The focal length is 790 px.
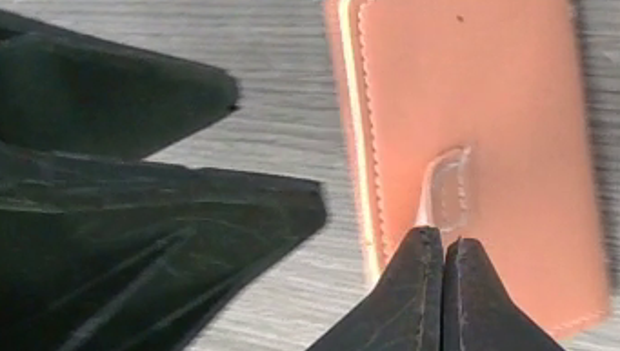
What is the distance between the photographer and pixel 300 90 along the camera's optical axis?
275 mm

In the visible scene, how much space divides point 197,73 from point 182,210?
7.0 centimetres

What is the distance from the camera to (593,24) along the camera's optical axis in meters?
0.212

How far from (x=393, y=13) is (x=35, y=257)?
9.0 cm

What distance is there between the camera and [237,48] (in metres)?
0.285

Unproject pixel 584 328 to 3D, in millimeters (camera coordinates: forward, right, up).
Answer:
(237, 86, -48)

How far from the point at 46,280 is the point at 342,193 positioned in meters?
0.125

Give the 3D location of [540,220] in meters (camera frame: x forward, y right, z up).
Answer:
(0.206, 0.062, -0.012)

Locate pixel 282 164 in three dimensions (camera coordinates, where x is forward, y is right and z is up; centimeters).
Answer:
(28.7, -0.8, 0.4)

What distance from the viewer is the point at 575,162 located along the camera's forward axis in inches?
8.34

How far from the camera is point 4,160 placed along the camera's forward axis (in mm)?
149

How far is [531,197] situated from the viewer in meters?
0.203

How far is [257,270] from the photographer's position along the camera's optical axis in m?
0.196

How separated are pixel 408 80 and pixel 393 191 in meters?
0.026

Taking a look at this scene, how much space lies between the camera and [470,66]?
0.620ft

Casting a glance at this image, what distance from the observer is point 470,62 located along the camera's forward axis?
18.9 centimetres
